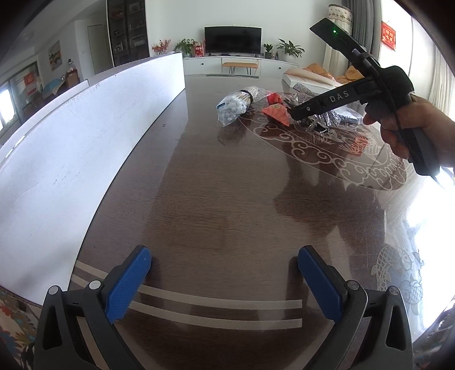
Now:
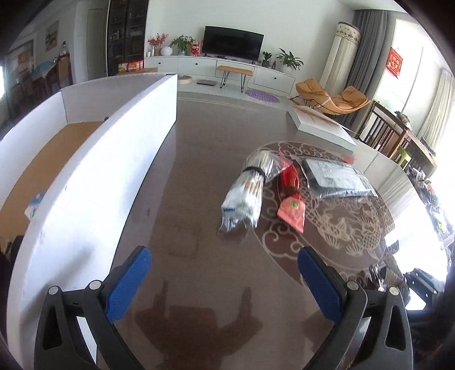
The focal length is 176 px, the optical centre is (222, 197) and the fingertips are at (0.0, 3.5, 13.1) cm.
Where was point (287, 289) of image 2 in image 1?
[279, 159]
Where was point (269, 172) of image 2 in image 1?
[255, 95]
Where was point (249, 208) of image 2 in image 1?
[236, 102]
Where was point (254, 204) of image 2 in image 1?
[240, 101]
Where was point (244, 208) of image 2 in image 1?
[233, 102]
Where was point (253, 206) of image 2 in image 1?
[240, 102]
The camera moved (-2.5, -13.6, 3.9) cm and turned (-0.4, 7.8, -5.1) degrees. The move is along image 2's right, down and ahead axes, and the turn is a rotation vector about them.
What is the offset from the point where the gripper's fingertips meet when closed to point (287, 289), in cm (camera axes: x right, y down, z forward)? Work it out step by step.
In image 1: (279, 159)
Lens distortion: too large to triangulate
Estimated depth ≈ 15.4 cm
Right of the camera ≈ 6.7 cm
Down from the camera ≈ 9.4 cm
From the fingertips = (right, down, depth) − fingertips = (6.7, 9.4, 15.4) − (0.0, 3.5, 13.1) = (6.7, 5.9, 2.3) cm
Between the fingers? no
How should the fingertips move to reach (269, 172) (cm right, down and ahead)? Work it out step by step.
In image 1: (255, 95)
Lens distortion: too large to triangulate
Estimated depth ≈ 22.0 cm
Right of the camera ≈ 6.0 cm
Down from the camera ≈ -3.3 cm
From the fingertips = (right, down, depth) − fingertips = (6.0, -3.3, 22.0) − (0.0, 3.5, 13.1) = (6.0, -6.8, 8.9) cm
Between the fingers? no
